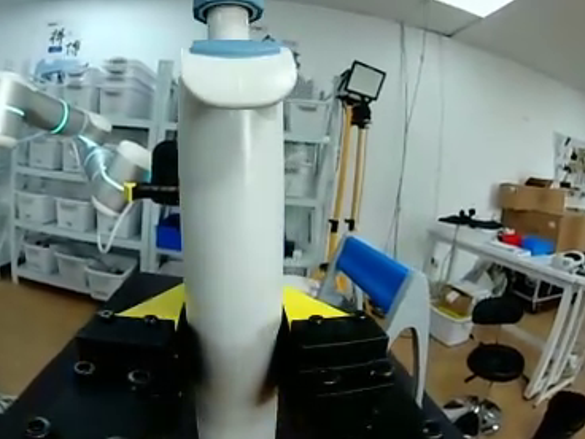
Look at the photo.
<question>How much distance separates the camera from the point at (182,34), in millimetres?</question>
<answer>2401 millimetres</answer>
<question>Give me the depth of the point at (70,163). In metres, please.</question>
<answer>2.003 metres</answer>
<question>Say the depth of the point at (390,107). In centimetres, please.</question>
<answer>281.1 centimetres</answer>
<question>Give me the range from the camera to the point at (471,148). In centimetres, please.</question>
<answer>303.2 centimetres</answer>
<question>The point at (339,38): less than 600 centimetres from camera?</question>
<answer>yes</answer>
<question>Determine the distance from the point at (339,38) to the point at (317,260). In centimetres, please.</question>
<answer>188.8 centimetres</answer>
